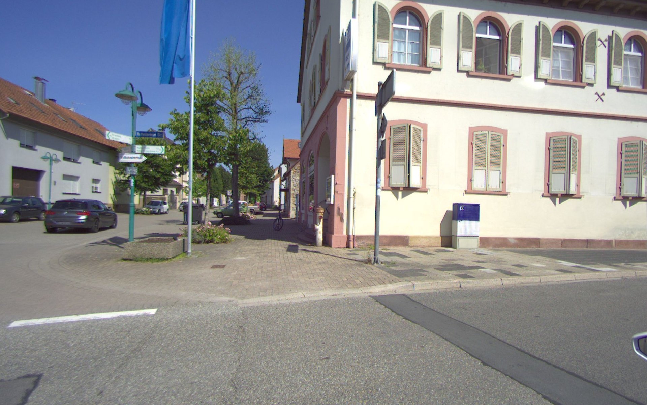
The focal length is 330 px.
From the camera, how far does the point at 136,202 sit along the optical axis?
143 ft

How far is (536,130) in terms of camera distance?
444 inches

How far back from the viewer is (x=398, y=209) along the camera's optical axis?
1049cm

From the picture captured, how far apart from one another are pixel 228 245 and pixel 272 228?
6.48 m

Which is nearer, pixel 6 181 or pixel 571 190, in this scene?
pixel 571 190

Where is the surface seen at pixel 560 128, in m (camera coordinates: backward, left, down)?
(-11.43, -8.09, -2.53)

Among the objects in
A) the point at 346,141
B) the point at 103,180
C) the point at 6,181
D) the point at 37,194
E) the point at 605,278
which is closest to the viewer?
the point at 605,278

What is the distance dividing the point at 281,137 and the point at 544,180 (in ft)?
106

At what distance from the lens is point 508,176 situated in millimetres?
11133

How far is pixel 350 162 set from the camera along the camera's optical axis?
10.1 m

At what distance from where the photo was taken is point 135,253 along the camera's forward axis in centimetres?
741

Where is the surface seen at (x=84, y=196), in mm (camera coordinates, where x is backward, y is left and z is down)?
(-31429, 22879, -758)

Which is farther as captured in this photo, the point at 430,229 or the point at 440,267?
the point at 430,229

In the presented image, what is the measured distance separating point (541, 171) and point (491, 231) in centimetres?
269

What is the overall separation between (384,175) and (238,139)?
16.8 ft

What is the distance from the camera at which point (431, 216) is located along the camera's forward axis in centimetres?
1066

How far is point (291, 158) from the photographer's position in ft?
126

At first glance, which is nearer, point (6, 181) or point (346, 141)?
point (346, 141)

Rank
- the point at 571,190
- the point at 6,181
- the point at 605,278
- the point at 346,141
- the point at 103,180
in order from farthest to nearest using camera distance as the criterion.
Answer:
1. the point at 103,180
2. the point at 6,181
3. the point at 571,190
4. the point at 346,141
5. the point at 605,278

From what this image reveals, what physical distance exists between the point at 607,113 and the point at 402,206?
820 centimetres

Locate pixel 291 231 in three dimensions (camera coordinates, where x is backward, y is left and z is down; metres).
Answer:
(-14.52, 1.50, 1.11)

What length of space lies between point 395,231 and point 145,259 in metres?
6.95

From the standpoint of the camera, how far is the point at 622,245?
466 inches
